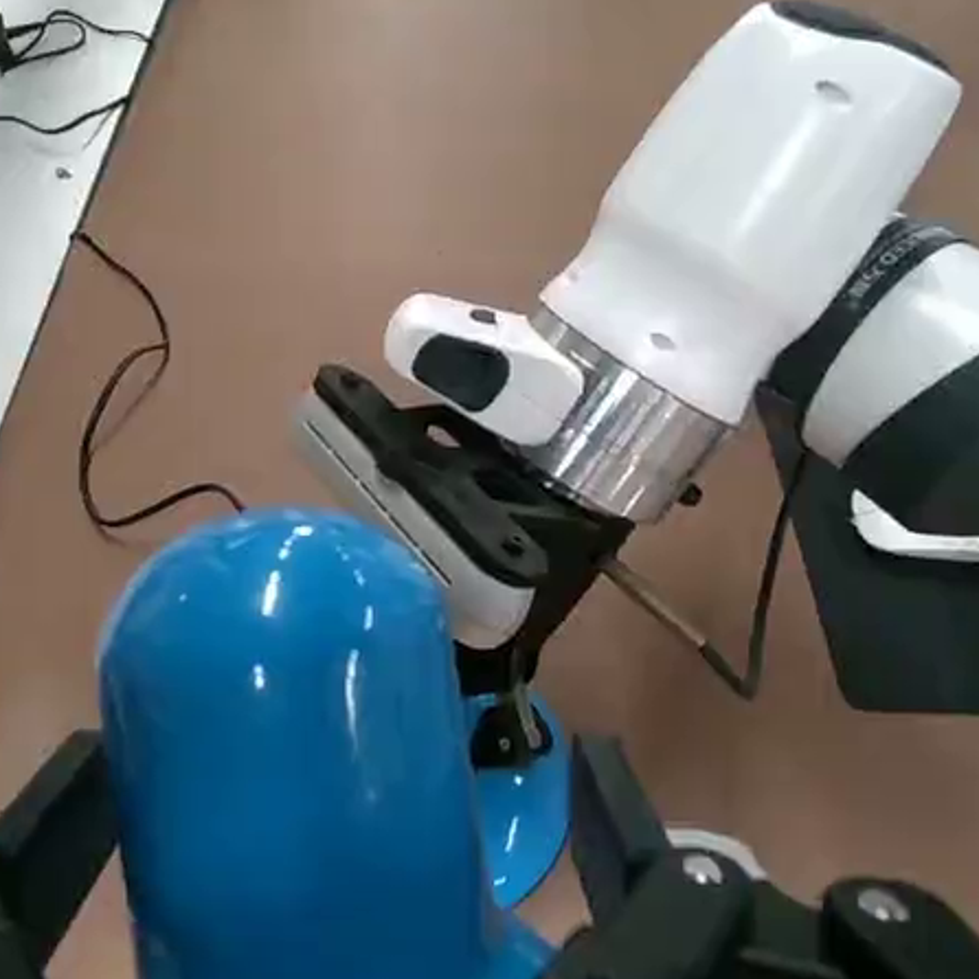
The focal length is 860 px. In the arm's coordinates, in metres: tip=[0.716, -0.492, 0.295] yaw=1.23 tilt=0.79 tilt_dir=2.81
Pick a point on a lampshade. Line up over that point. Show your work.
Lampshade: pixel (282, 749)
Spot straight below the gripper: (347, 751)
Offset right in the picture: about -0.006 m
Offset up in the picture: about -0.012 m
Picture right, in the arm's axes = (cos(yaw), sin(yaw)) = (cos(1.23), sin(1.23)) = (0.334, 0.942)
Picture up, in the arm's axes = (-sin(yaw), cos(yaw)) = (-0.942, 0.334)
Move = offset right * picture right + offset up * picture up = -0.006 * (0.334, 0.942) + (-0.012) * (-0.942, 0.334) = (0.009, -0.010) m
New position = tip + move = (0.716, -0.492) + (0.009, -0.010) = (0.725, -0.502) m
Distance to move = sqrt(0.009^2 + (-0.010)^2) = 0.013 m
Lined up before moving (within 0.02 m)? 0.013 < 0.02, so yes
